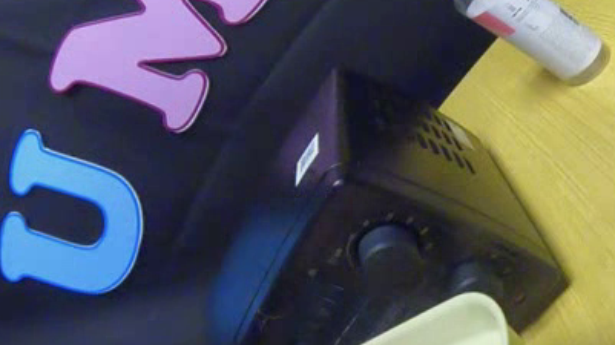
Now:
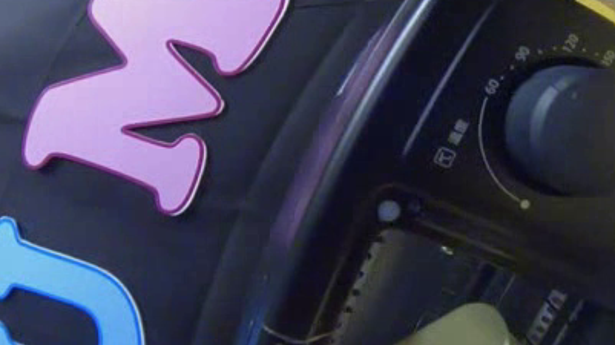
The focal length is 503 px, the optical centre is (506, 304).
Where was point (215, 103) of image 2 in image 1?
[220, 46]
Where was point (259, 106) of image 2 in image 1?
[257, 50]
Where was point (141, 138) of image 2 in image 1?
[154, 71]
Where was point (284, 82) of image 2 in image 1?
[280, 31]
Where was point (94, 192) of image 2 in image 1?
[110, 111]
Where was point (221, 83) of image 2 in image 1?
[226, 31]
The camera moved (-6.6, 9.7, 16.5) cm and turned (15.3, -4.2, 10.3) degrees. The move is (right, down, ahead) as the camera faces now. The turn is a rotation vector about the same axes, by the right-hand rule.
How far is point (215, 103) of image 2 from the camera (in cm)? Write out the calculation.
Same point in image 1: (220, 46)
Lens distortion: too large to triangulate
Depth: about 50.4 cm
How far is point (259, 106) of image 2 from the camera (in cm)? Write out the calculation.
Same point in image 1: (257, 50)
Lens distortion: too large to triangulate
Depth: about 52.8 cm
